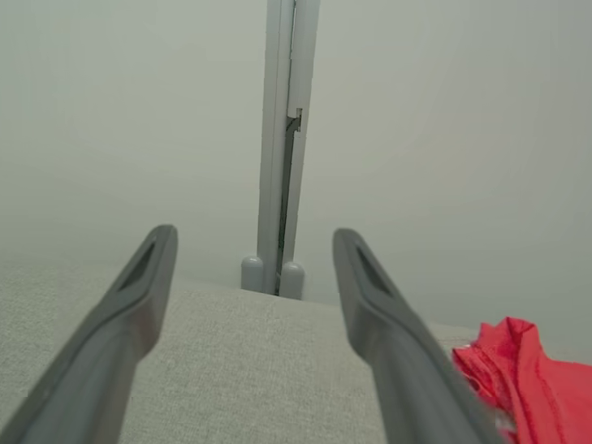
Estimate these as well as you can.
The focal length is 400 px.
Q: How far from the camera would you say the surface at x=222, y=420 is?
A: Roughly 25.5 cm.
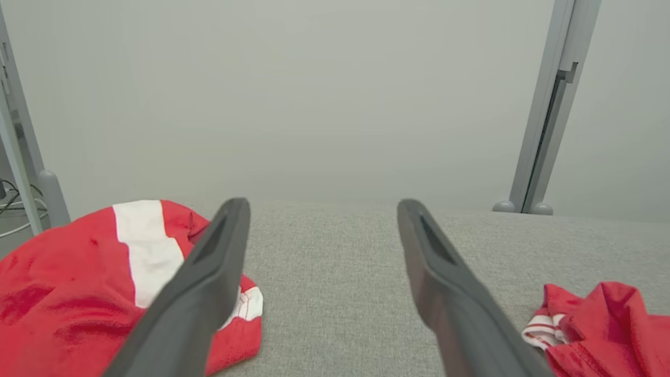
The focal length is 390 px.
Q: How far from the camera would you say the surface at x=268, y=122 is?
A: Roughly 73.7 cm.
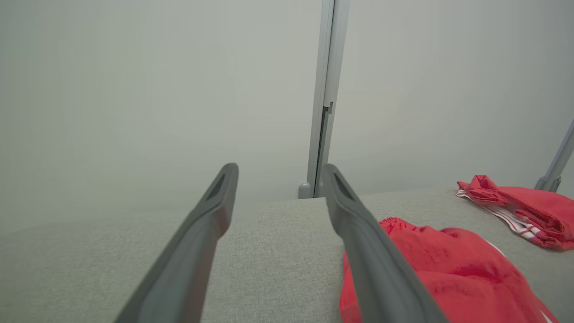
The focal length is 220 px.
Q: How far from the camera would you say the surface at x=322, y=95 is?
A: Roughly 61.8 cm.
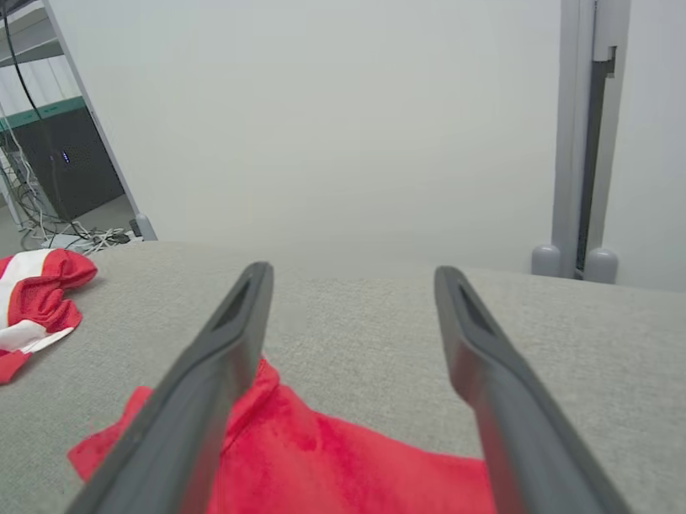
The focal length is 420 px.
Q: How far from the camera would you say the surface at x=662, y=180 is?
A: Roughly 47.2 cm.
